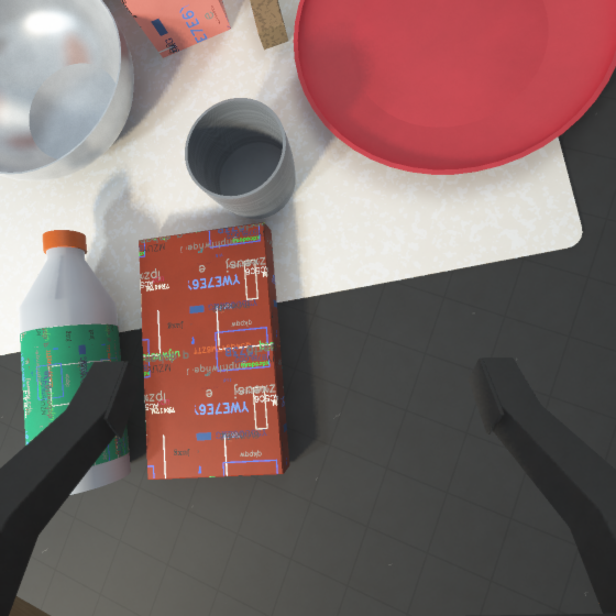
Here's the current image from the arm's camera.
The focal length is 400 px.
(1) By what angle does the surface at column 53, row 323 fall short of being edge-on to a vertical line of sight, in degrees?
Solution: 69
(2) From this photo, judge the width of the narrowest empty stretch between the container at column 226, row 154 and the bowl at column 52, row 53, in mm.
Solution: 70
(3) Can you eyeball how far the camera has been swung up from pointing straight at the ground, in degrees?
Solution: 11
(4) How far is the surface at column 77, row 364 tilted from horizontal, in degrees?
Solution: 43
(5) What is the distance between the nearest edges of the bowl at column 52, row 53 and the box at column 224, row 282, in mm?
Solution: 73
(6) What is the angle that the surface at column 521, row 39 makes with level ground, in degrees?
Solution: 0
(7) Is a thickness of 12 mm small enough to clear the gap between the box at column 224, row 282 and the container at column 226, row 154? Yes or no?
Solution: no
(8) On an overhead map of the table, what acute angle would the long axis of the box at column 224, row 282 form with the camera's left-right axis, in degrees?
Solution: 85
